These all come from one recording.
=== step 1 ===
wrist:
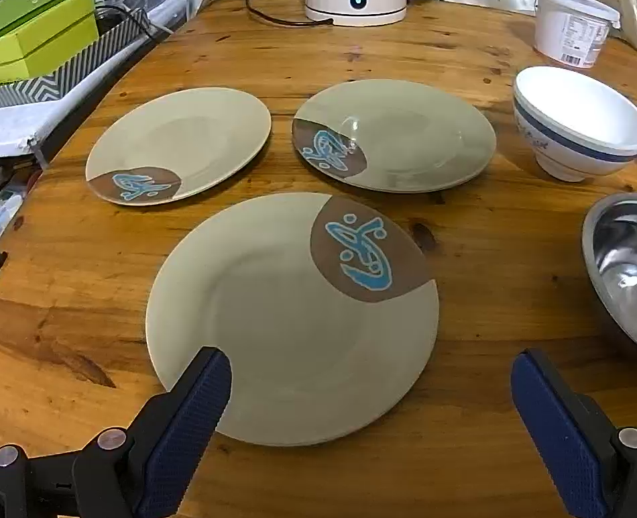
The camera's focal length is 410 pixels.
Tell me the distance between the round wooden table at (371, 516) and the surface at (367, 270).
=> 12.6 centimeters
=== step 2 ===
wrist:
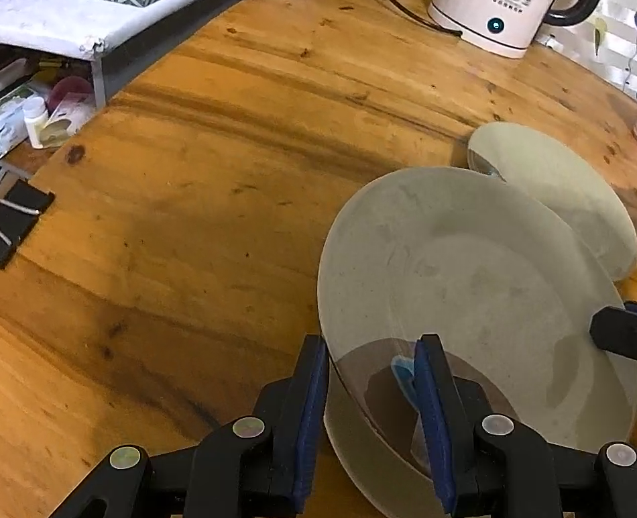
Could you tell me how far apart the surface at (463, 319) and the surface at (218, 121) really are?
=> 18.7 centimeters
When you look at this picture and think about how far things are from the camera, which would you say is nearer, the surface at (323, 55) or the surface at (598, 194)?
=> the surface at (598, 194)
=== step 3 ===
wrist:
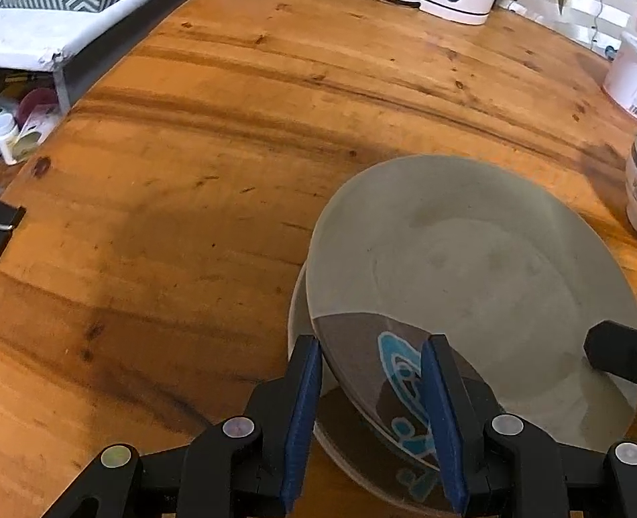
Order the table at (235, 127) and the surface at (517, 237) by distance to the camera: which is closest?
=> the surface at (517, 237)
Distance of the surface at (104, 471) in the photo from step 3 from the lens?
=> 6.5 centimeters
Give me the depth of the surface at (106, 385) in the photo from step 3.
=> 14.9 centimeters
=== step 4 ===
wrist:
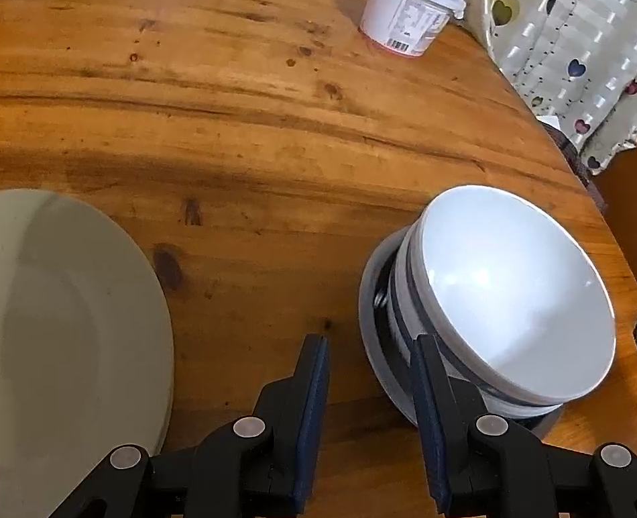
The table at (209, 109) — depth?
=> 27.3 centimeters
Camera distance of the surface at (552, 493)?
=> 5.4 centimeters
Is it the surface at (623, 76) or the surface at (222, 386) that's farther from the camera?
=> the surface at (623, 76)
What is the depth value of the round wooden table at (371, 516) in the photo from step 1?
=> 15.0 centimeters
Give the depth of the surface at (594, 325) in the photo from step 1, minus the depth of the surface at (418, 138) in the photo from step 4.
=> -14.2 centimeters
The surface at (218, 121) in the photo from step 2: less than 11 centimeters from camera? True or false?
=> false
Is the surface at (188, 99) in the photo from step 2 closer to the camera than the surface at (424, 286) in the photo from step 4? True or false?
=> false
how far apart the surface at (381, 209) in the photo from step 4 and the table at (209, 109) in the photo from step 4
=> 14.1 centimeters
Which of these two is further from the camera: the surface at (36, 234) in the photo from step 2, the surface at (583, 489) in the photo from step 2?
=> the surface at (36, 234) in the photo from step 2
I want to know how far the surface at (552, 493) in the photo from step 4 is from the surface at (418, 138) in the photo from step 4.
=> 32.2 centimeters
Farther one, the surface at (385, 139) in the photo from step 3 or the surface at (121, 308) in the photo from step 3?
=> the surface at (385, 139) in the photo from step 3
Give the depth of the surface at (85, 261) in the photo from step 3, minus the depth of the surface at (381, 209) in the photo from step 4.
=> -9.4 centimeters
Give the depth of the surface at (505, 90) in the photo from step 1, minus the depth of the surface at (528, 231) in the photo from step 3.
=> 19.0 centimeters
